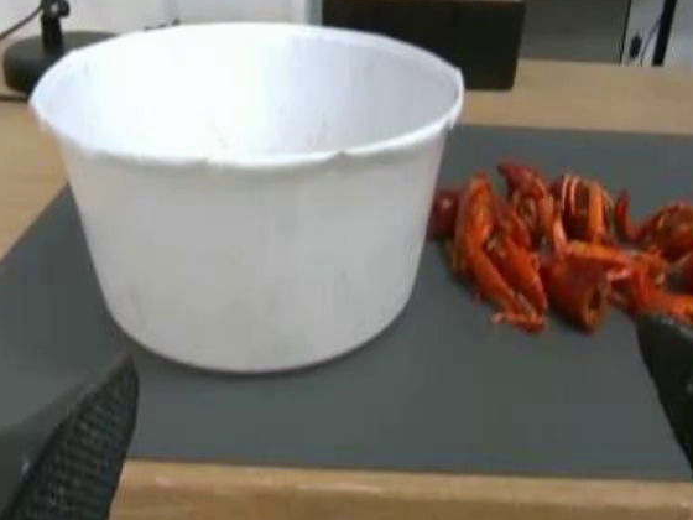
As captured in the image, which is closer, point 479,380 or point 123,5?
point 479,380

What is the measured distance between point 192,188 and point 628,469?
218 mm

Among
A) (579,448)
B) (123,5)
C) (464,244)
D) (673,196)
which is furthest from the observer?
(123,5)

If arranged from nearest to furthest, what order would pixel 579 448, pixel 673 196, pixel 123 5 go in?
pixel 579 448 → pixel 673 196 → pixel 123 5

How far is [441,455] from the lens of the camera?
0.276 m

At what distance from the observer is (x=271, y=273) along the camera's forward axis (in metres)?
0.277

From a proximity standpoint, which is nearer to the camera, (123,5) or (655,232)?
(655,232)

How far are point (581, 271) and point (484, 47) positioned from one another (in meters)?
0.400

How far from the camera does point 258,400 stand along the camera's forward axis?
0.295m

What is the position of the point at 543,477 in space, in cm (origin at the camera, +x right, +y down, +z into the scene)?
(9.0, 7.4, 27.3)

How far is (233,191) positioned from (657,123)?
586mm

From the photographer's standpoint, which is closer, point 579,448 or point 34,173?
point 579,448

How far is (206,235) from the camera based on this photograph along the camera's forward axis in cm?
26.7

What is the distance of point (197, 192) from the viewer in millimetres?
257

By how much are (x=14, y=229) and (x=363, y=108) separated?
248 millimetres

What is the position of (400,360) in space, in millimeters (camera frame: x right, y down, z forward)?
(29, 41, 327)

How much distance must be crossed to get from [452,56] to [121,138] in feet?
1.468

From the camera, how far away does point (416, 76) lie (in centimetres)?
38.9

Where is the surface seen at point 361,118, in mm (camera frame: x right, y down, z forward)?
(11, -73, 423)

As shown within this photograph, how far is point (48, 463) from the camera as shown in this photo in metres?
0.078

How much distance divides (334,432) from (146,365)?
0.337 ft

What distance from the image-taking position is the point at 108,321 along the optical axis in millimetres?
335

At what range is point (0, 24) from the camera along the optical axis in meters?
0.884
